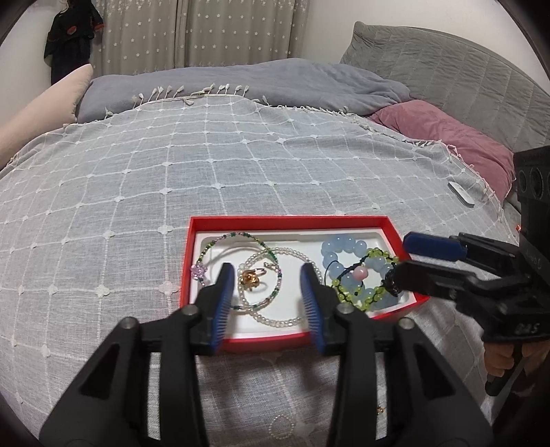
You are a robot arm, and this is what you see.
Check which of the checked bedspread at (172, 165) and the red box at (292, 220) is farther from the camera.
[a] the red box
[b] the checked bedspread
b
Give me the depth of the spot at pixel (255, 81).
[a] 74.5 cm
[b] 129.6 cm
a
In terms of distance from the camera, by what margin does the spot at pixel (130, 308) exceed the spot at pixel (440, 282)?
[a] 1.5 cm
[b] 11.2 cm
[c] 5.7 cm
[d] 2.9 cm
c
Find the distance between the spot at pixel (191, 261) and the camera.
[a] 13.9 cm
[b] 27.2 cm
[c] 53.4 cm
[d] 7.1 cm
a
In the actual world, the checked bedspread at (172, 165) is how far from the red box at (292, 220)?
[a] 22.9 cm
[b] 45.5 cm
a
